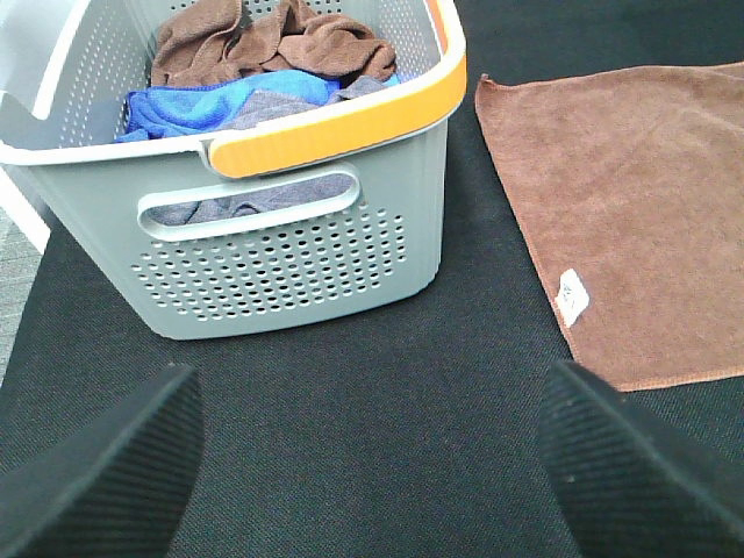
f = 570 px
Measured at the fingertips, my distance to the blue cloth at column 205, row 105 is 16.6 in.
